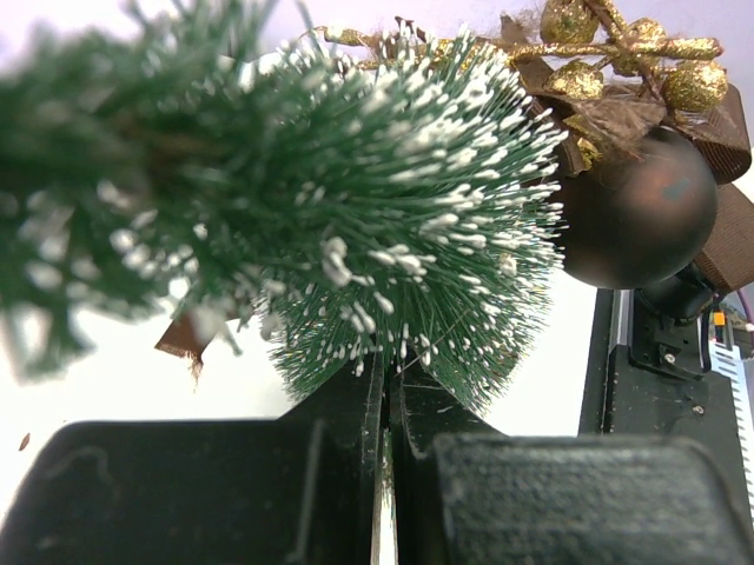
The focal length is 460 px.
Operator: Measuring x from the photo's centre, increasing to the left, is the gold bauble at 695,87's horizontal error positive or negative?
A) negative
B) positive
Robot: A
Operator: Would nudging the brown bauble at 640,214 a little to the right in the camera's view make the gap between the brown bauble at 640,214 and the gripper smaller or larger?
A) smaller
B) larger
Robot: B
